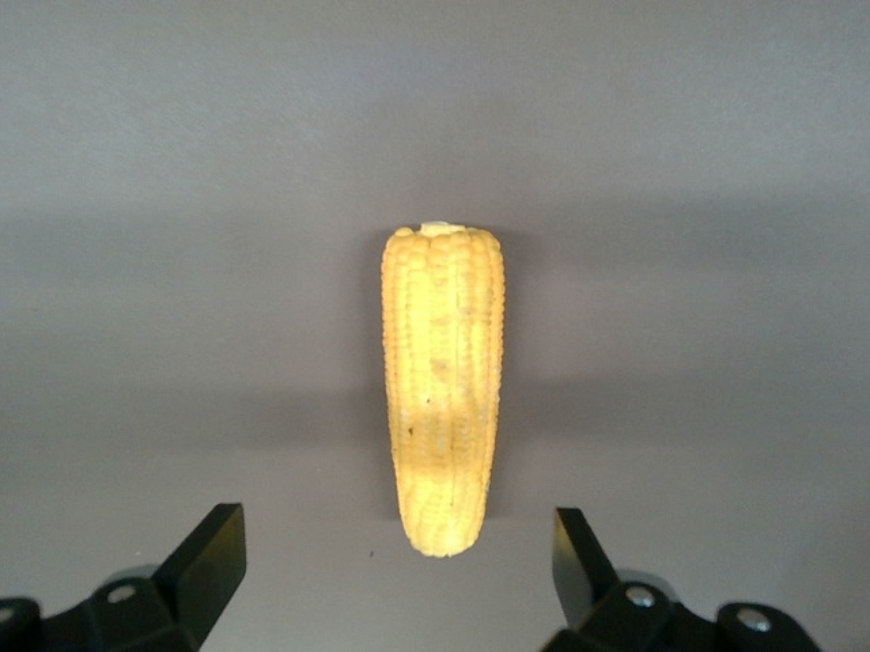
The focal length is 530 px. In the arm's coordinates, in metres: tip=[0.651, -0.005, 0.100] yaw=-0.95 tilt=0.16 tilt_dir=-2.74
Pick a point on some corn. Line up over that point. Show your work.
Corn: at (443, 386)
Where the gripper would land: (415, 433)
Gap right in the image ~ 0.012 m
Gap up in the image ~ 0.022 m
Image right, in the arm's axes = (cos(yaw), sin(yaw)) = (cos(-0.95), sin(-0.95)) = (0.582, -0.813)
Image up, in the arm's axes = (-sin(yaw), cos(yaw)) = (0.813, 0.582)
Move = gap right * image right + gap up * image up = 0.012 * (0.582, -0.813) + 0.022 * (0.813, 0.582) = (0.025, 0.003) m
Target = tip + move = (0.651, -0.005) + (0.025, 0.003) = (0.676, -0.002) m
Length of the move = sqrt(0.025**2 + 0.003**2) = 0.025 m
Lined up to begin with (within 0.02 m)? 0.025 >= 0.02, so no
